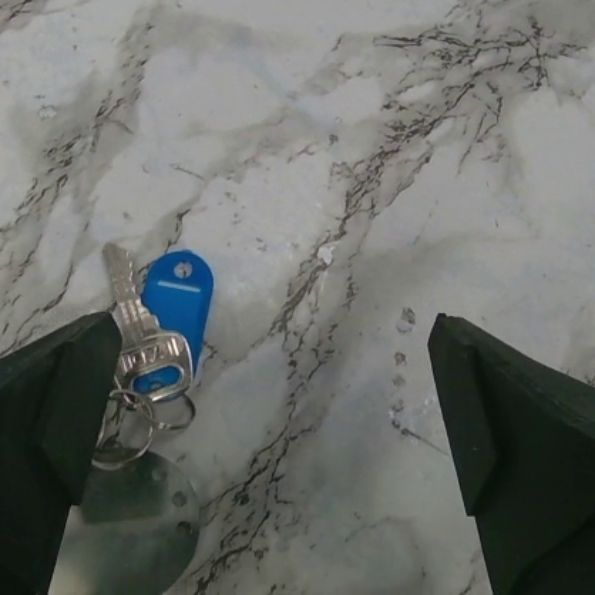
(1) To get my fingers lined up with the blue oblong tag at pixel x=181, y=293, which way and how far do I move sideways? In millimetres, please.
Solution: left 32 mm
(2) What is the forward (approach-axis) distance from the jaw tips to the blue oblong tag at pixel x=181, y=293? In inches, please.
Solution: 1.1 in
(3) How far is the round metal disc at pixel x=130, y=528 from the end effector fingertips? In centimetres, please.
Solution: 7.6 cm
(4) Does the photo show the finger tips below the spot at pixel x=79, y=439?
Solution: no
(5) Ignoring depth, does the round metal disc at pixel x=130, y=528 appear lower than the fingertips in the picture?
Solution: yes
